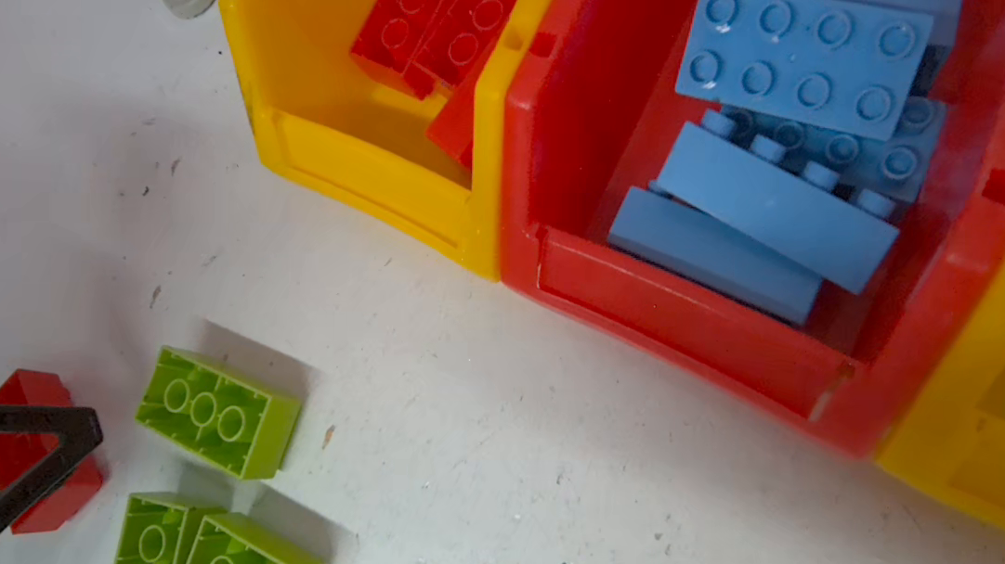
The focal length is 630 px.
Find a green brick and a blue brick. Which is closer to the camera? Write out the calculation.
Green brick: at (218, 414), depth: about 25.3 cm
Blue brick: at (664, 232), depth: about 19.5 cm
Compare the depths: 19.5 < 25.3
Closer to the camera: blue brick
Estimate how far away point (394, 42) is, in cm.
26.1
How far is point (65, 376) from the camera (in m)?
0.313
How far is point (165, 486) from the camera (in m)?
0.279
